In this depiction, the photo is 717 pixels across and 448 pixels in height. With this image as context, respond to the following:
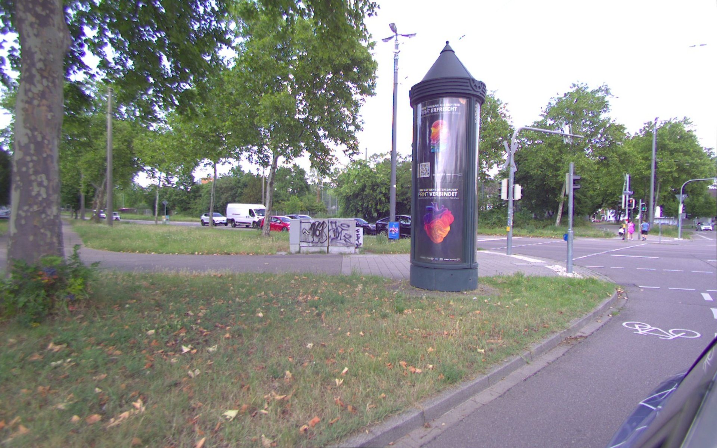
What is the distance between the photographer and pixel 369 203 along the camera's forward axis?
155 feet

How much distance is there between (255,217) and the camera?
1493 inches

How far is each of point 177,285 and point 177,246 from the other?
9266 mm

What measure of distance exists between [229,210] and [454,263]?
36.7 meters

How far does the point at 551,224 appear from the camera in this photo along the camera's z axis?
37995 millimetres

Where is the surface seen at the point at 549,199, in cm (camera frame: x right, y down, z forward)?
(2556, -249, 4852)

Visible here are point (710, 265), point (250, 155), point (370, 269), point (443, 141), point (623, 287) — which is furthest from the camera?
point (250, 155)

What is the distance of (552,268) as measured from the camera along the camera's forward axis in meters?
11.5

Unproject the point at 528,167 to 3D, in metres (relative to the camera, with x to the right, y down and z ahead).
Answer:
(18.09, -5.17, 38.25)

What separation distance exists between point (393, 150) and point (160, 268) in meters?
12.8

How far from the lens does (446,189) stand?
783 centimetres

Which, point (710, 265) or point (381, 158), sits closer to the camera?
point (710, 265)

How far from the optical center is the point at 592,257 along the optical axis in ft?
48.0

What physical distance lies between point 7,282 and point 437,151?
7.16 m

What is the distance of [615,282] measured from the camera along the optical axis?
9.11 m

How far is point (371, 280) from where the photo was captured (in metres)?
8.77

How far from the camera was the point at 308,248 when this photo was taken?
15.3 m

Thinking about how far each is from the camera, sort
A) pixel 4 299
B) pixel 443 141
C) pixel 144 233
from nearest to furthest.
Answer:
pixel 4 299 → pixel 443 141 → pixel 144 233

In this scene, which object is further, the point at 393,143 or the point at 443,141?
the point at 393,143

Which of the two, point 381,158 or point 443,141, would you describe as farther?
point 381,158

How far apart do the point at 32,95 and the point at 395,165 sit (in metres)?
16.5

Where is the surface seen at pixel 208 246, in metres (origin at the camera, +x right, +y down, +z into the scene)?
(-6.13, 1.07, 15.60)

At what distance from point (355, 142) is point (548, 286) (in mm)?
13413
